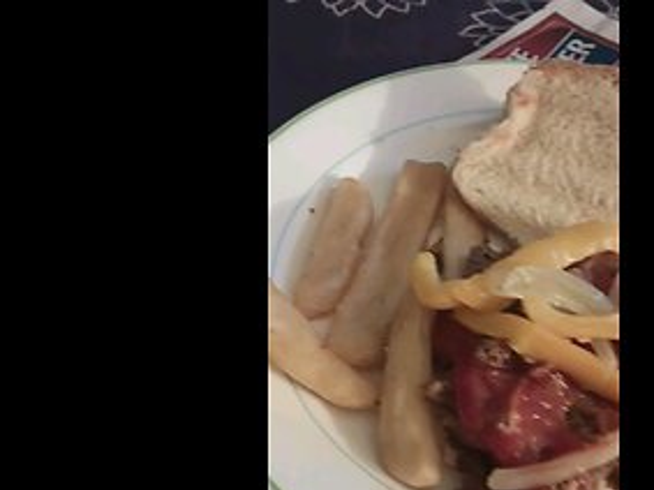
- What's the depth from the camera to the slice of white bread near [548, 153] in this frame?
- 29.4 in.
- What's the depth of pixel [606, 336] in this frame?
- 23.9 in.
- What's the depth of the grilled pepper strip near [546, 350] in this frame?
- 23.9 in.
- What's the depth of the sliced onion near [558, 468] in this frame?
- 23.6 in.
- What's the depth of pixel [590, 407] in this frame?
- 24.0 in.
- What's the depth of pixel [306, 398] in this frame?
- 25.0 in.
